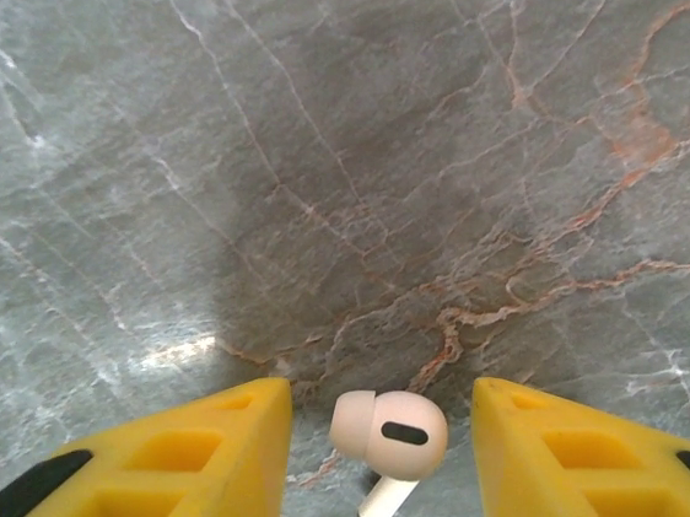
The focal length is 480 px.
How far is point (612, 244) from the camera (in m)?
0.09
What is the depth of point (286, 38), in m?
0.08
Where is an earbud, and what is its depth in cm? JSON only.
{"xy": [393, 430], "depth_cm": 8.4}
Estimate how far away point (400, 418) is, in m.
0.08
